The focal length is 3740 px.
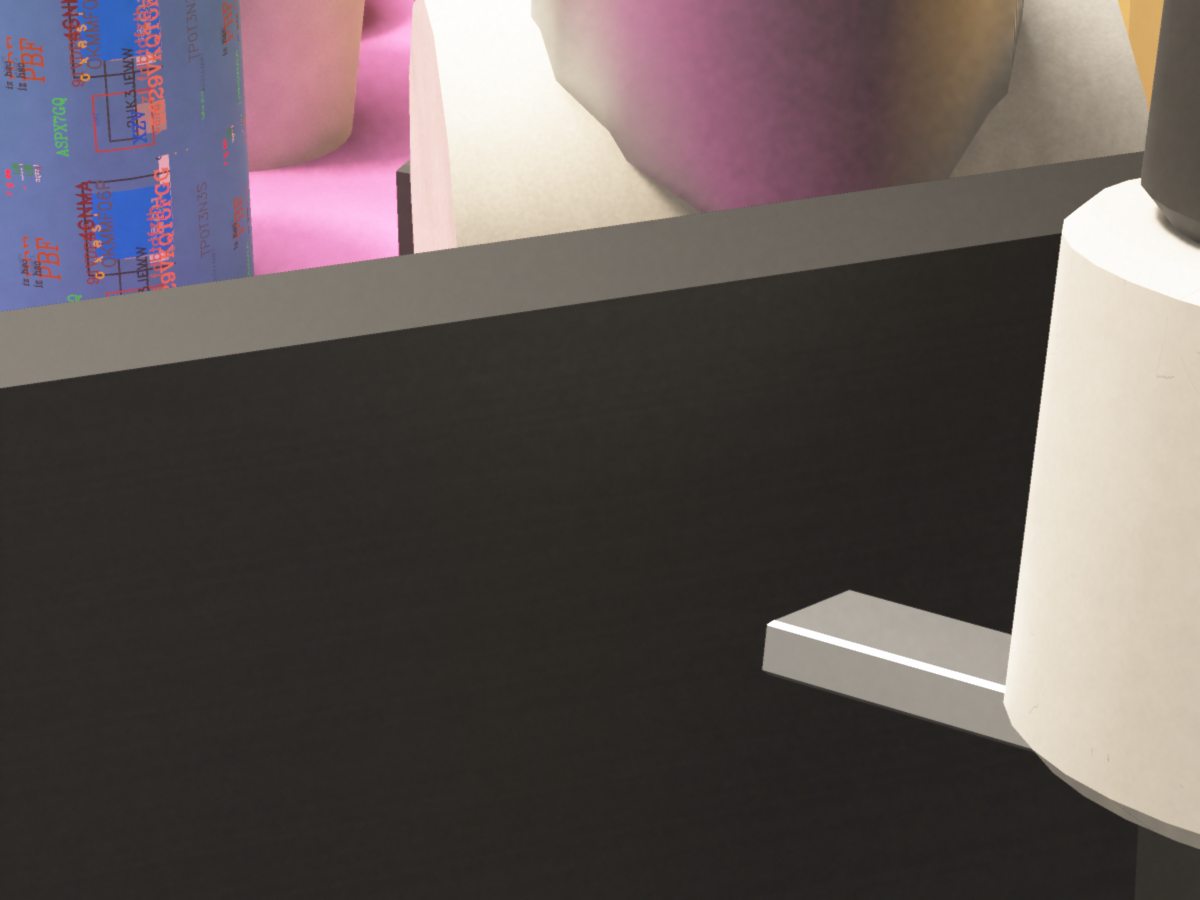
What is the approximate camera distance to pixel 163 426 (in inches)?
16.31

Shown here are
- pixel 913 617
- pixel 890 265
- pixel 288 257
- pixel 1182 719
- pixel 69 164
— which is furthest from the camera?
pixel 288 257

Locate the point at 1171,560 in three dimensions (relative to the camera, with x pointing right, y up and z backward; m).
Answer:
(0.051, -0.010, -0.334)

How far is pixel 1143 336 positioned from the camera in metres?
0.335

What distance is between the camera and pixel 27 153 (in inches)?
35.36

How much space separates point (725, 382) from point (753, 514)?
0.060 ft

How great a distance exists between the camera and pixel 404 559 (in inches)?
16.99

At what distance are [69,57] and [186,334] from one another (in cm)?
48.1

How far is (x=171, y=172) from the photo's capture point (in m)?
0.907

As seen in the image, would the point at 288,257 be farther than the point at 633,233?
Yes

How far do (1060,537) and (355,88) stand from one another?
2.365ft

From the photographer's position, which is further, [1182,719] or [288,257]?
[288,257]

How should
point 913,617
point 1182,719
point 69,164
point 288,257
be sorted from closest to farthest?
1. point 1182,719
2. point 913,617
3. point 69,164
4. point 288,257

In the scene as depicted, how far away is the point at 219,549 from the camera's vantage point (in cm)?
42.3

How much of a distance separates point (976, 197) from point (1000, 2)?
0.509ft

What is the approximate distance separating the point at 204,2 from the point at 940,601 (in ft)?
1.565

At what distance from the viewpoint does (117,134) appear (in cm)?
89.6

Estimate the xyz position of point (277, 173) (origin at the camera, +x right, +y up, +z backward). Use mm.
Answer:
(-89, 76, -1031)

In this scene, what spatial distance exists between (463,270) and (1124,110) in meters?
0.210

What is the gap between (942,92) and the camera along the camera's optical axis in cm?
59.7

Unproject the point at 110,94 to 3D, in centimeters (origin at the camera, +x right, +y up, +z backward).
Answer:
(-11.6, 8.5, -89.1)

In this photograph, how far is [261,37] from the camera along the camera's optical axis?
39.76 inches

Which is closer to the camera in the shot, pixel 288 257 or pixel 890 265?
pixel 890 265
